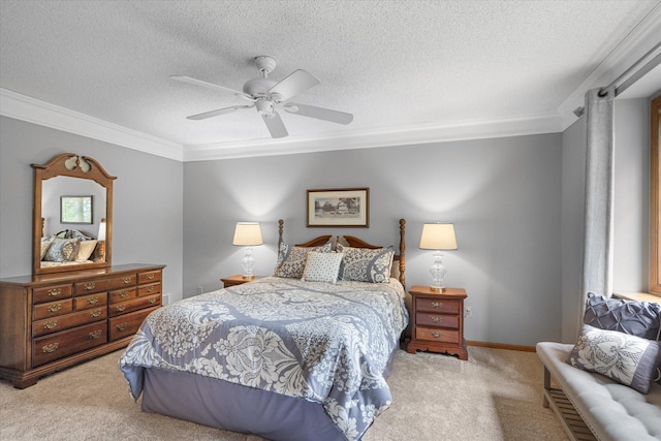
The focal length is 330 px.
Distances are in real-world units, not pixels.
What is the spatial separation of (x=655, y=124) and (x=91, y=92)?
15.7 ft

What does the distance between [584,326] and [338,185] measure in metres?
2.97

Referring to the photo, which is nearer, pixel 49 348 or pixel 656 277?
pixel 656 277

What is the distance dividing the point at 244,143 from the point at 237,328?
3379 mm

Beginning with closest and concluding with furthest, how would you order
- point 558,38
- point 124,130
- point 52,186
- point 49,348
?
point 558,38 < point 49,348 < point 52,186 < point 124,130

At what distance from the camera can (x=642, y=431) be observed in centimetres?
141

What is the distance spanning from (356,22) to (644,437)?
249cm

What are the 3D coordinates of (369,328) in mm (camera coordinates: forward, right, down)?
(2252, 267, 748)

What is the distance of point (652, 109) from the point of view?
2.52 meters

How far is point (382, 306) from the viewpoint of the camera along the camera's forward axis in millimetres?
2779

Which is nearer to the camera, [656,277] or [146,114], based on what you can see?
[656,277]

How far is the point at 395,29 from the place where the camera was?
2057 mm

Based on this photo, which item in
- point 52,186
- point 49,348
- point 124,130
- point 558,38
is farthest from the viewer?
point 124,130

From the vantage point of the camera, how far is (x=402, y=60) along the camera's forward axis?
2.44 meters

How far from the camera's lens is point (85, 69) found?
2.62 m

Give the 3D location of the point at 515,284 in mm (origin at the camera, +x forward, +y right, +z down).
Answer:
(3686, 2092, 723)

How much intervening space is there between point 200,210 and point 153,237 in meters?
0.78

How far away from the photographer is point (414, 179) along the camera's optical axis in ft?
13.3

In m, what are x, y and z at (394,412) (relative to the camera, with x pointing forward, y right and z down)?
(2.37, 0.46, 1.39)

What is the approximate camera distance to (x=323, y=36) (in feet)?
7.04

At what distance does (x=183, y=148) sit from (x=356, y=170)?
2854 mm

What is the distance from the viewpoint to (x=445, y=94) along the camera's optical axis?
3.07m

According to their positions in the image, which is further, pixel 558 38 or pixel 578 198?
pixel 578 198
